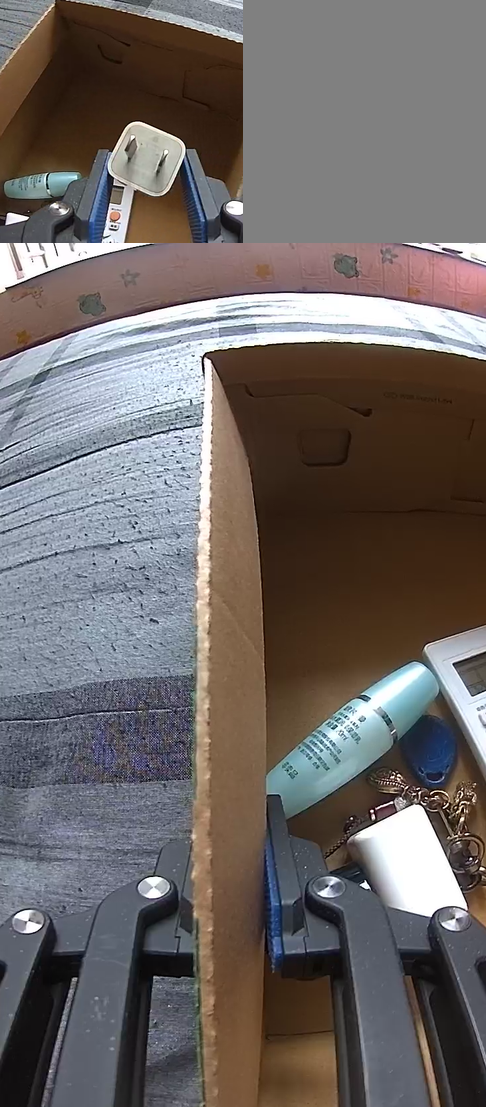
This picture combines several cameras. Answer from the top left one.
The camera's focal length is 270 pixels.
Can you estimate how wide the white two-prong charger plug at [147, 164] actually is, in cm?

I'd say 2.7 cm.

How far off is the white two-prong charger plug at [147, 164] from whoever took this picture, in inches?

Around 4.1 in.

